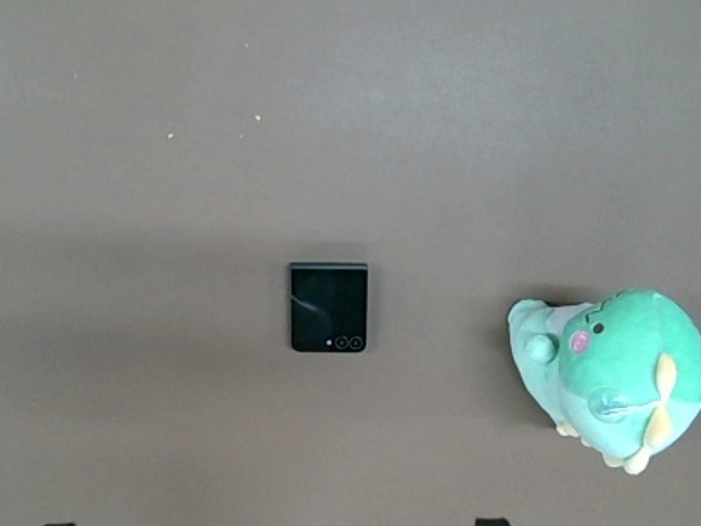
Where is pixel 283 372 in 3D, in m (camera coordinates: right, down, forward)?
(-0.065, 0.106, 0.644)

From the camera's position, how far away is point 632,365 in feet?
1.538

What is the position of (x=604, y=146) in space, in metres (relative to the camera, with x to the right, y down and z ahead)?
(0.228, -0.104, 0.616)

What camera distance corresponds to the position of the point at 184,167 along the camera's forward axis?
2.005 feet

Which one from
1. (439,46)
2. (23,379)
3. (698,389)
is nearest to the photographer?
(698,389)

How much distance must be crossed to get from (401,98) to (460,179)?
0.090 meters

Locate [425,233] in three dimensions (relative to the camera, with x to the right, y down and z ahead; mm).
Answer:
(69, -27, 625)

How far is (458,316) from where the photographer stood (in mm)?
638

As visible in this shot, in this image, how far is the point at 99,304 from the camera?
2.064 ft

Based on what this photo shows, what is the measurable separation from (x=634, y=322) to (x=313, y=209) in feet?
0.946

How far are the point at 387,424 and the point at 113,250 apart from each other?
311 millimetres

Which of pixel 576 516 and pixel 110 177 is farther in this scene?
pixel 576 516

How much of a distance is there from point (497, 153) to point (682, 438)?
33.5 centimetres

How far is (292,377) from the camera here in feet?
2.114

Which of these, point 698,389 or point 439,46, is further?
point 439,46

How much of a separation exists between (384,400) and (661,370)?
266 millimetres

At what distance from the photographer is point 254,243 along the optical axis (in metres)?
0.624

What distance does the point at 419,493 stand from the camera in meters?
0.666

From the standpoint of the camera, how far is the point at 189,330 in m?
0.635

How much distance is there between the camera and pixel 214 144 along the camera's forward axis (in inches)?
23.96

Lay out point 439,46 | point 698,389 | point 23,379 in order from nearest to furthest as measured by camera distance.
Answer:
point 698,389
point 439,46
point 23,379

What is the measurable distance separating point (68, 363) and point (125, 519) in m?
0.172
